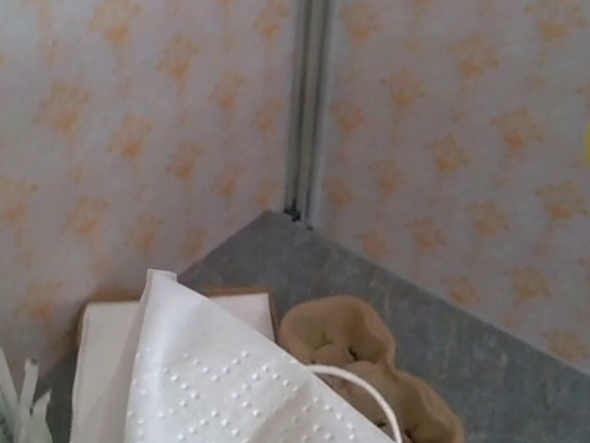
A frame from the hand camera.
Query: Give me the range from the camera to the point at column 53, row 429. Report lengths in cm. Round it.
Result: Roughly 61 centimetres from the viewpoint.
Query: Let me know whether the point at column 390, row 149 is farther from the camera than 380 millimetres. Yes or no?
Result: Yes
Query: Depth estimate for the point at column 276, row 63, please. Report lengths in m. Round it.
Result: I'd say 0.77 metres.
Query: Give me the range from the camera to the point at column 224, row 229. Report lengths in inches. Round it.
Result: I'd estimate 33 inches.
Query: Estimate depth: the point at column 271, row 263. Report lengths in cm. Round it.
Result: Close to 82 centimetres.
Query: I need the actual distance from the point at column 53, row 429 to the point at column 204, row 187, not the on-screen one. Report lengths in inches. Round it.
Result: About 13 inches apart.
